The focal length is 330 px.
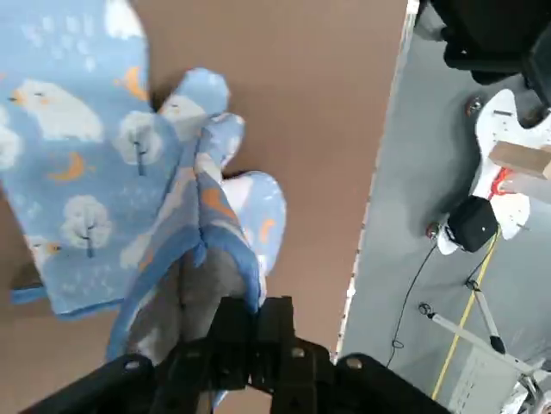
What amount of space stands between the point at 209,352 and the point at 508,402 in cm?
236.4

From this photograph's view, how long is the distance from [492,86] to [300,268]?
1.628 metres

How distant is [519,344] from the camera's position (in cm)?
331.3

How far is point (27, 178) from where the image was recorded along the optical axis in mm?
231

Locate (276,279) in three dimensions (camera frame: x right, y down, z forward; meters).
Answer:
(-0.002, 0.083, 0.406)

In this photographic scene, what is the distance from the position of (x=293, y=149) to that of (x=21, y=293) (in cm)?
27.0

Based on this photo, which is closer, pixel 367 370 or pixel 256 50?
pixel 367 370

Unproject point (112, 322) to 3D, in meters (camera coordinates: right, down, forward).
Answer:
(-0.165, 0.111, 0.328)

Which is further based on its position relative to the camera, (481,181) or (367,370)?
(481,181)

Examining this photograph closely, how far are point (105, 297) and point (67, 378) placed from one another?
0.112 m

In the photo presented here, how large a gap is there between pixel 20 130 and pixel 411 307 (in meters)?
2.221

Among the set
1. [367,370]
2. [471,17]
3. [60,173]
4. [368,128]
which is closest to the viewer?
[367,370]

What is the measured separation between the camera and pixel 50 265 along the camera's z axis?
262 mm

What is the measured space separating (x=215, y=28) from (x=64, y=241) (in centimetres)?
20.5

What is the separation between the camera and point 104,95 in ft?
0.760

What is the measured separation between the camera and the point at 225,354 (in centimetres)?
11.0

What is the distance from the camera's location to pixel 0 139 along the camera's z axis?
0.213m

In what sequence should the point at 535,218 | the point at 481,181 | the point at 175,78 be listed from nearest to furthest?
the point at 175,78
the point at 481,181
the point at 535,218

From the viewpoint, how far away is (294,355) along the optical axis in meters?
0.101

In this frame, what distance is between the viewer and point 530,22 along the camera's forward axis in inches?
27.35

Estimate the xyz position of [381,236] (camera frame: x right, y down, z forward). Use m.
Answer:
(0.517, 0.130, 1.661)

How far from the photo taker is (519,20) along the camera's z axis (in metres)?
0.759

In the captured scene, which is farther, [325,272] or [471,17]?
[471,17]
